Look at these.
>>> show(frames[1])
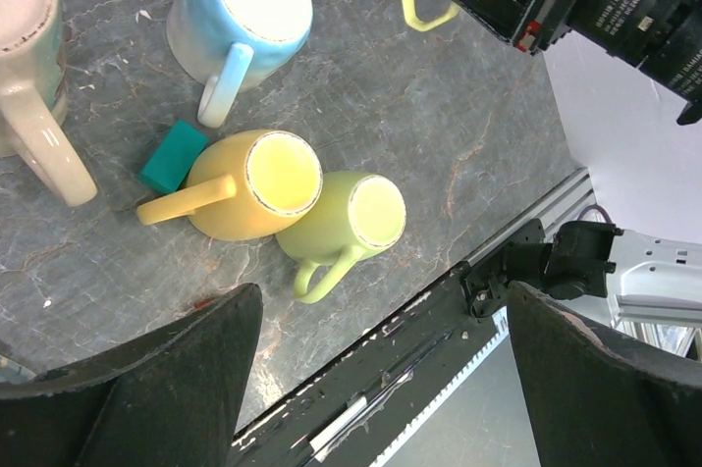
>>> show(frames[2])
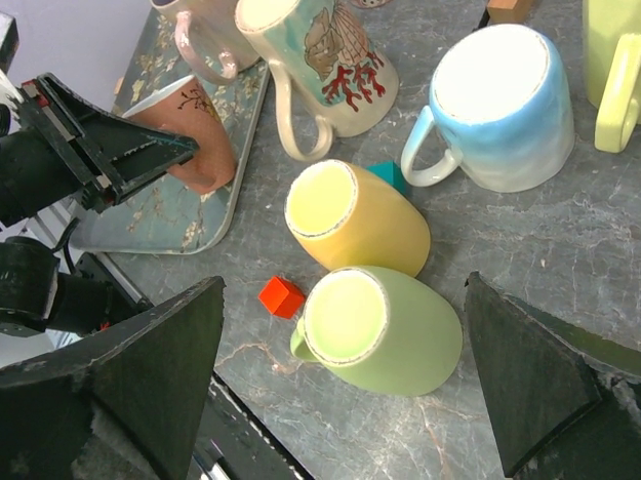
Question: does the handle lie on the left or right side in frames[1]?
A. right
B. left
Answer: B. left

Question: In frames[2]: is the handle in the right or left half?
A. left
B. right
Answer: B. right

